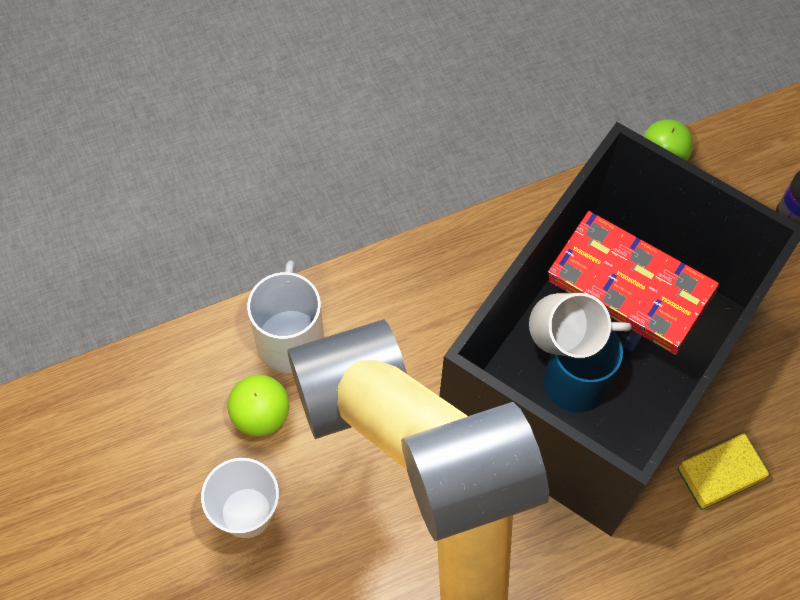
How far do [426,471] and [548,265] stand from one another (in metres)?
0.81

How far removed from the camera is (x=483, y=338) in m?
1.46

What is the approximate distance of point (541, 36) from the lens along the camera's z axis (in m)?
2.86

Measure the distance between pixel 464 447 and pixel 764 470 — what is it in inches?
32.09

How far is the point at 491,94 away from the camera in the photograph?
9.151ft

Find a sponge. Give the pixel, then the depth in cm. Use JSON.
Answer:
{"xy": [722, 471], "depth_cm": 151.5}

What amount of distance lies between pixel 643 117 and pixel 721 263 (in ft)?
4.07

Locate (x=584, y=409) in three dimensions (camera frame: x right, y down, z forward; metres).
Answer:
(0.235, 0.140, 1.566)

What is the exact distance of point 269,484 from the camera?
1.48m

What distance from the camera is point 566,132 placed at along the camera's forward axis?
9.017ft

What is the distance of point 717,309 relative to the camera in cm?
163.9

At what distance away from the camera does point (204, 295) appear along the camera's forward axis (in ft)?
8.43

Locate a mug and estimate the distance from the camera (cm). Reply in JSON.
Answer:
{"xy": [284, 316], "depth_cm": 162.6}

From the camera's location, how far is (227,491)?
1.51 metres

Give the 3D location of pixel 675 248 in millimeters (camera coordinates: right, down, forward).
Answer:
(366, -68, 1629)

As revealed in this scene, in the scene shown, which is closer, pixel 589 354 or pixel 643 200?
pixel 589 354

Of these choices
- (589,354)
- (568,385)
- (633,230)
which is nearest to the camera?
(589,354)

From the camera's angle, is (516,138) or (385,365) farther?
(516,138)

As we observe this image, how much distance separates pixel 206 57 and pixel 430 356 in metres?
1.45
